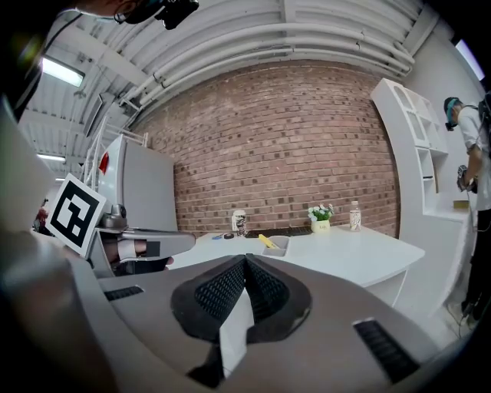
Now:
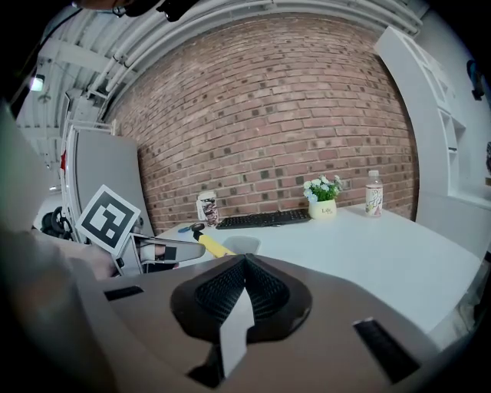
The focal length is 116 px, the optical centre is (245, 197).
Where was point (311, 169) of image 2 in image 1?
[313, 198]
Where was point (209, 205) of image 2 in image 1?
[241, 220]
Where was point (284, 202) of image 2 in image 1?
[293, 221]
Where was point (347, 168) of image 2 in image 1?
[339, 198]
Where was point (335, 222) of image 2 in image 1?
[328, 235]
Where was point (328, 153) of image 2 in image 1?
[326, 187]
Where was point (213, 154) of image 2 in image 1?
[243, 182]
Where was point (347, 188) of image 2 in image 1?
[339, 212]
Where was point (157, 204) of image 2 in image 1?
[186, 215]
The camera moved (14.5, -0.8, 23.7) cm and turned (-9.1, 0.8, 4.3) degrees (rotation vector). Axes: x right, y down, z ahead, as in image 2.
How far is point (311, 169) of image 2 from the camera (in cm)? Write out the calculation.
In image 1: (313, 198)
Lens distortion: too large to triangulate
Depth ~ 54.0 cm
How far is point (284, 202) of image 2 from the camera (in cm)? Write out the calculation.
In image 1: (293, 221)
Lens distortion: small
Corrected for the turn = (293, 221) rotated by (9.1, -0.8, -4.3) degrees = (291, 199)
Parallax in x = 291 - 284 = 7 px, too small to triangulate
Depth ~ 59.9 cm
